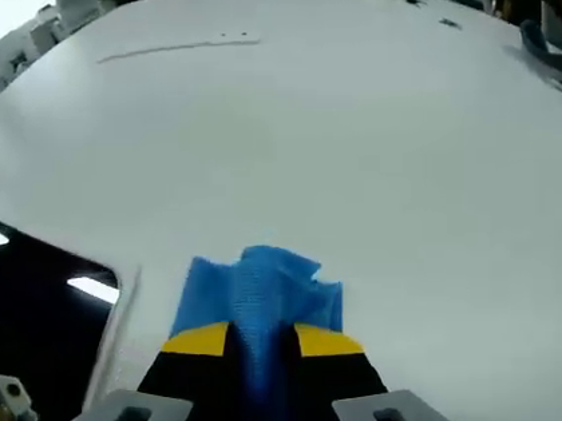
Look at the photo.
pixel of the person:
not in this picture
the surface at (414, 10) → the blue cleaning cloth located at (256, 298) length:
68.5 cm
